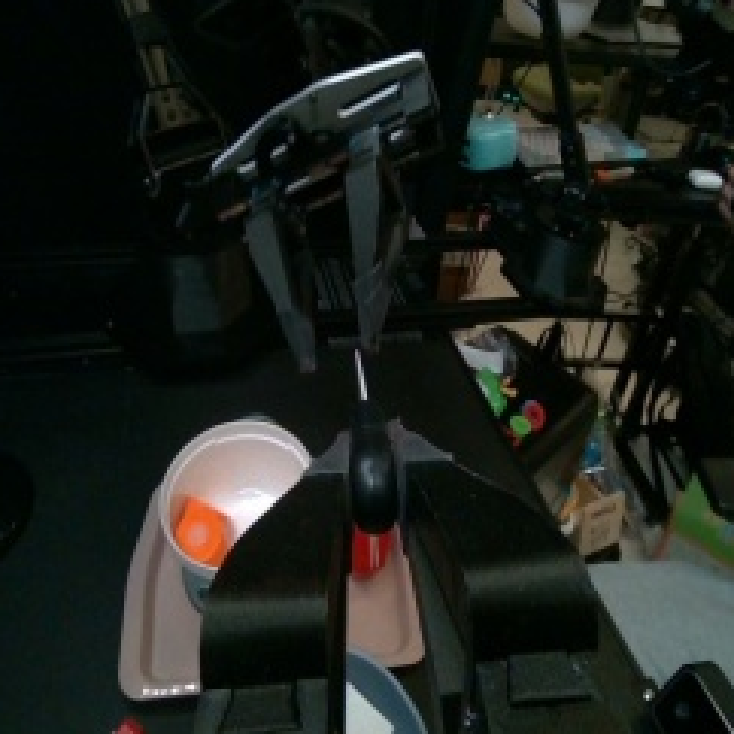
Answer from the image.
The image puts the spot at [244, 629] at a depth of 3 inches.
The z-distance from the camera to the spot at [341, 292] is 26 inches.
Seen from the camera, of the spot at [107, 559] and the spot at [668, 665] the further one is the spot at [668, 665].
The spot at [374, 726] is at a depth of 10 inches.
